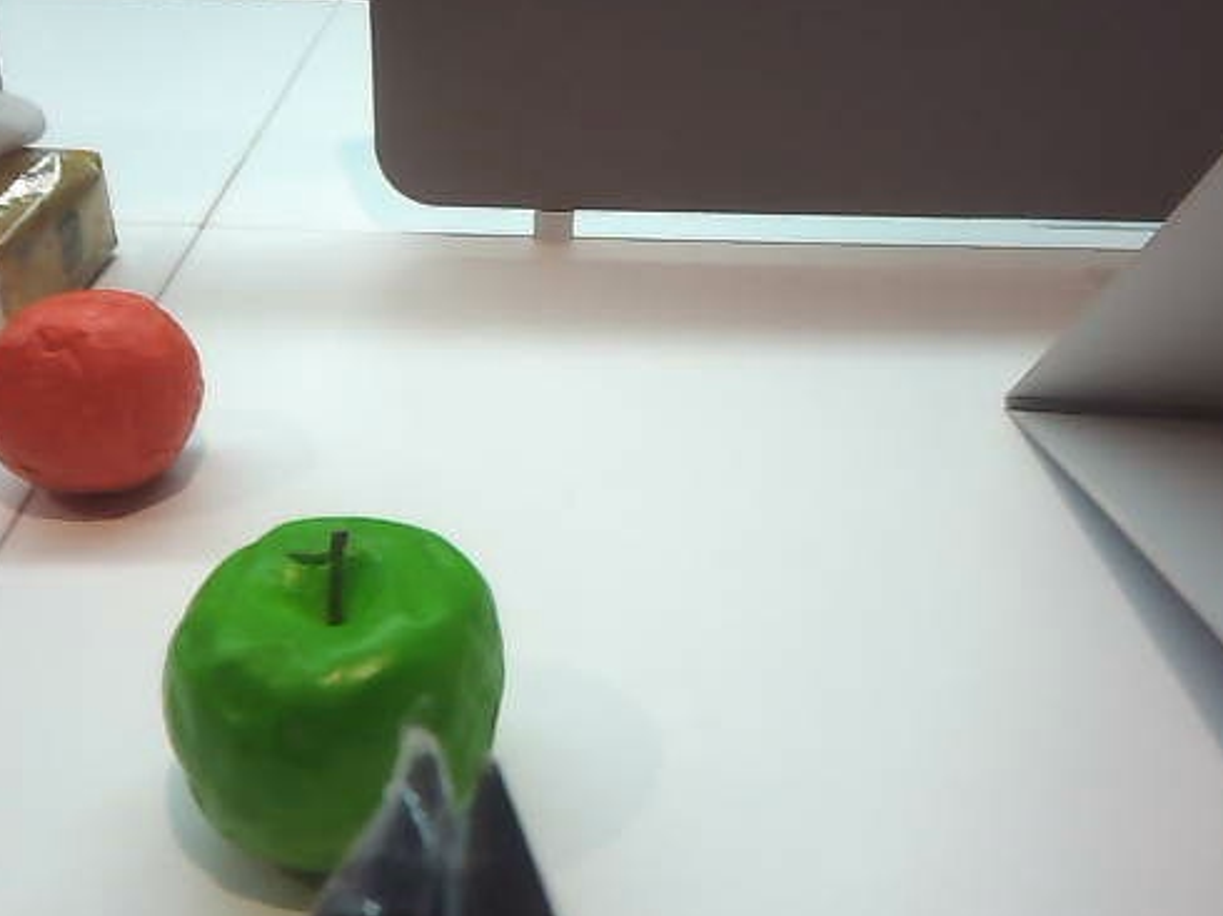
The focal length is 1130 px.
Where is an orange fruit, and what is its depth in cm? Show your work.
Pixel: (88, 388)
Edges: (88, 290), (88, 492)
Span in the image = 492 - 290 = 202 px
Physical span: about 6.9 cm
Distance from the camera = focal length * physical span / span in the image = 1130 * 6.9 / 202 = 38.6 cm
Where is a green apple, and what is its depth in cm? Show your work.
Pixel: (338, 635)
Edges: (182, 764), (491, 596)
Span in the image = sqrt((491 - 182)^2 + (764 - 596)^2) = 352 px
Physical span: about 7.8 cm
Distance from the camera = focal length * physical span / span in the image = 1130 * 7.8 / 352 = 25.0 cm
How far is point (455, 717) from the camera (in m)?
0.255
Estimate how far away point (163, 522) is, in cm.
39.5
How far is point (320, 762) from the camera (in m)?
0.242
